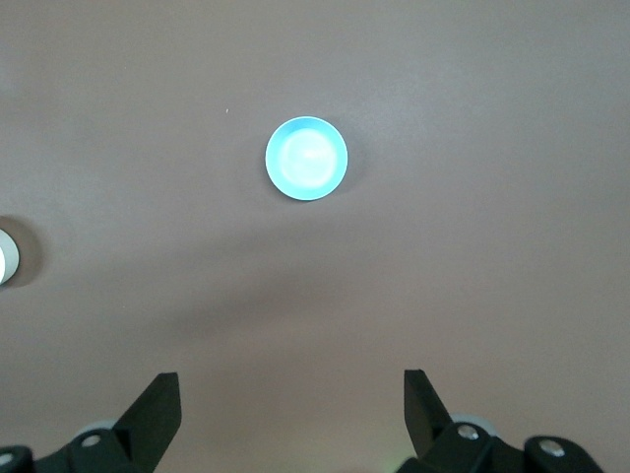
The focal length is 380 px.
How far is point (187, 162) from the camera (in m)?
0.61
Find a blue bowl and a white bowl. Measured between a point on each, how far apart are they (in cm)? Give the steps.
Blue bowl: at (306, 159), depth ≈ 59.4 cm
White bowl: at (6, 251), depth ≈ 60.7 cm
Difference across the image ≈ 50.5 cm
Depth difference = 60.7 - 59.4 = 1.3 cm
Distance = √(difference across the image² + depth difference²) = √(50.5² + 1.3²) = 50.5 cm
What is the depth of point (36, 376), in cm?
67.3
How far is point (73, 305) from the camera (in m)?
0.65
